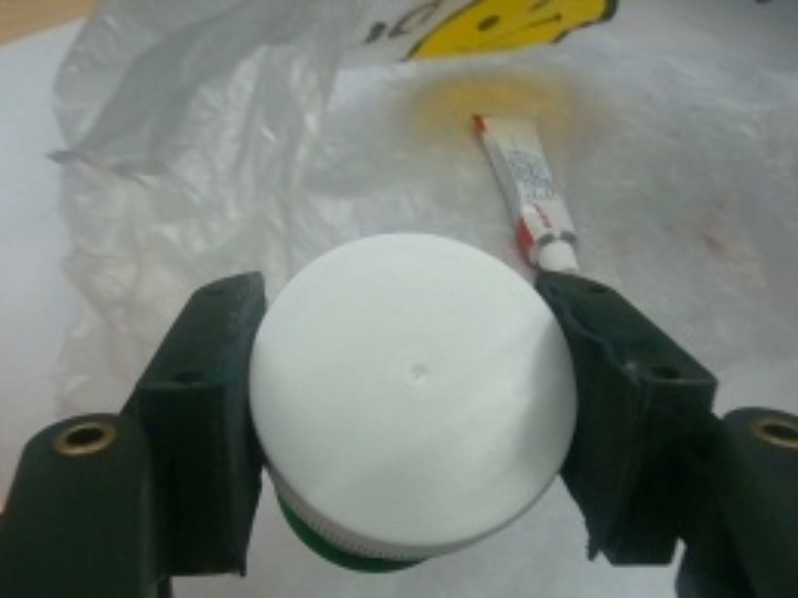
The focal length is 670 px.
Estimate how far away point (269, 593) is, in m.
0.20
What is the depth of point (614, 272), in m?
0.29
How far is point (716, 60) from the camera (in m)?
0.41
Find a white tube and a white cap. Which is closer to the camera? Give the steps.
White tube: at (546, 232), depth: about 28.2 cm
White cap: at (414, 393), depth: about 7.3 cm
Depths: 7.3 < 28.2
Closer to the camera: white cap
